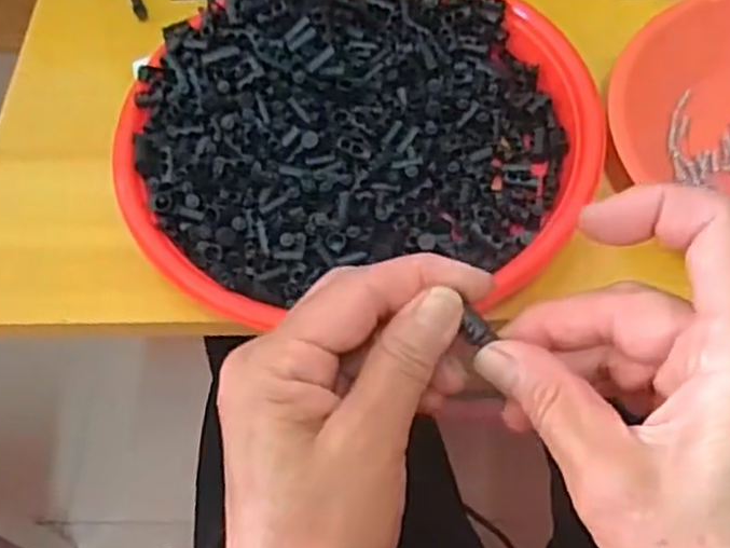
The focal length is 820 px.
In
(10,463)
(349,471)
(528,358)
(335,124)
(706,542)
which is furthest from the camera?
(10,463)

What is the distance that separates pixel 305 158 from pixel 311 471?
8.74 inches

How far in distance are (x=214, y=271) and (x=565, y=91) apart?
0.204m

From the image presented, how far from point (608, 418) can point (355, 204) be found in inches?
8.08

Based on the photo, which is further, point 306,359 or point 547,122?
point 547,122

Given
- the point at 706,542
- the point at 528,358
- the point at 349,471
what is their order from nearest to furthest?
the point at 706,542, the point at 349,471, the point at 528,358

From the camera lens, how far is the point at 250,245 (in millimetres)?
387

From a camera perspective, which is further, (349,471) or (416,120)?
(416,120)

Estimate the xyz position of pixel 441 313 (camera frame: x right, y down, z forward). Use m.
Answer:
(0.024, 0.012, 0.250)

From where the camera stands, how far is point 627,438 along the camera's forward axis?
21.8 cm

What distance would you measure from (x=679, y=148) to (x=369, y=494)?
28.7 centimetres

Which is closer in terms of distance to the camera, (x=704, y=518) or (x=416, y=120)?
(x=704, y=518)

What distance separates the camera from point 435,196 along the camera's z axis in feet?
1.332

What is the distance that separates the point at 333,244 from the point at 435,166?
0.066m

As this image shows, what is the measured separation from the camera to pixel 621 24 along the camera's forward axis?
1.564 ft

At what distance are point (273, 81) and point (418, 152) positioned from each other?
84 millimetres

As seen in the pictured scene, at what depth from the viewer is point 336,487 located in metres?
0.219

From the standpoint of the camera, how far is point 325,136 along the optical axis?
41.9 cm

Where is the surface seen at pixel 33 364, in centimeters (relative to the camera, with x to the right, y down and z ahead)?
(-35.3, 9.8, 89.1)

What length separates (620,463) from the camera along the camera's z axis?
210mm

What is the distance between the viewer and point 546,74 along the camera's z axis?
0.443 meters

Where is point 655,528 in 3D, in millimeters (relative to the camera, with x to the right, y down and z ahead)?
(74, 65, 201)

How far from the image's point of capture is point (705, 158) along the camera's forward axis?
418 mm
